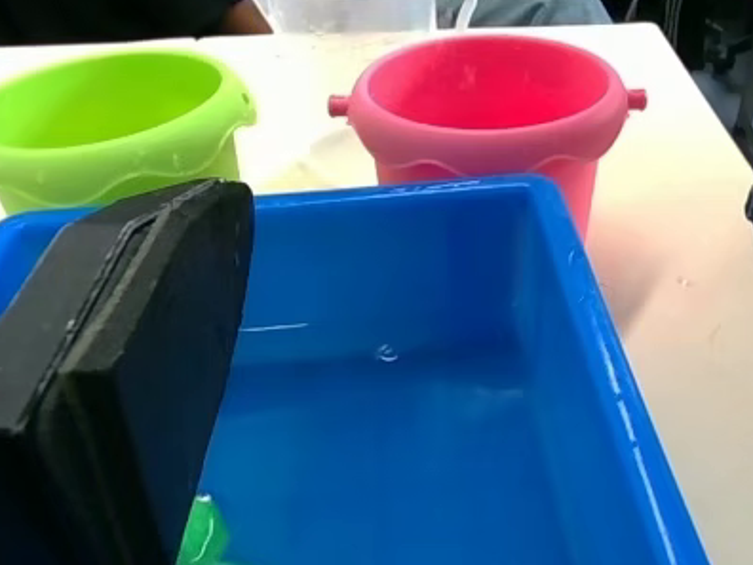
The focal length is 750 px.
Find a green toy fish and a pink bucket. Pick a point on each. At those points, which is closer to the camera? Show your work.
Green toy fish: at (202, 548), depth ≈ 22.1 cm
Pink bucket: at (451, 107), depth ≈ 37.4 cm
Compare the depths: 22.1 < 37.4
Closer: green toy fish
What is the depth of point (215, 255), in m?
0.082
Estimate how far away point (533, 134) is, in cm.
28.0
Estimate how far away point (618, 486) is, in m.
0.176
